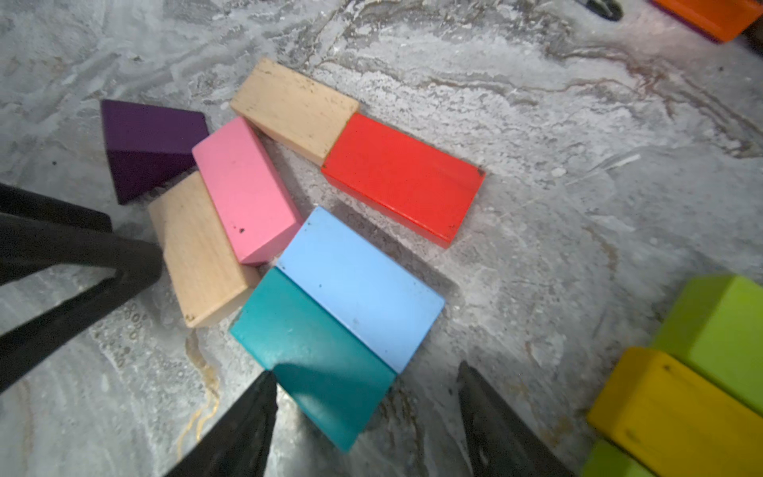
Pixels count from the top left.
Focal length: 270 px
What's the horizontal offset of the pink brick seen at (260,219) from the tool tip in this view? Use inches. left: 1.8 in
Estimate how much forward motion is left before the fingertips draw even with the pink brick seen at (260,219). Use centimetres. 3.6 cm
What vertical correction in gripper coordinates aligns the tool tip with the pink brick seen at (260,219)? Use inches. up: 1.7 in
